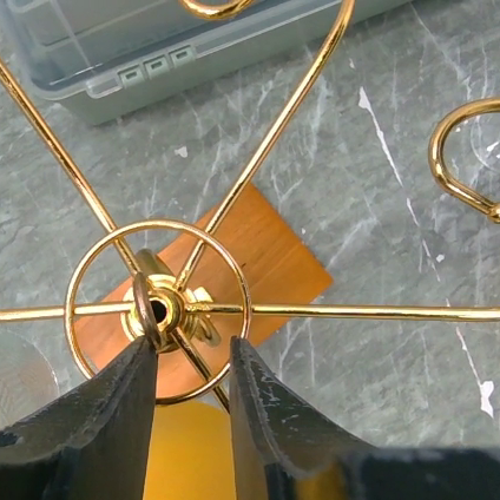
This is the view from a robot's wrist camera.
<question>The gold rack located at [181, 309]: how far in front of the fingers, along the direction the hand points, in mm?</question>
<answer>11 millimeters.</answer>
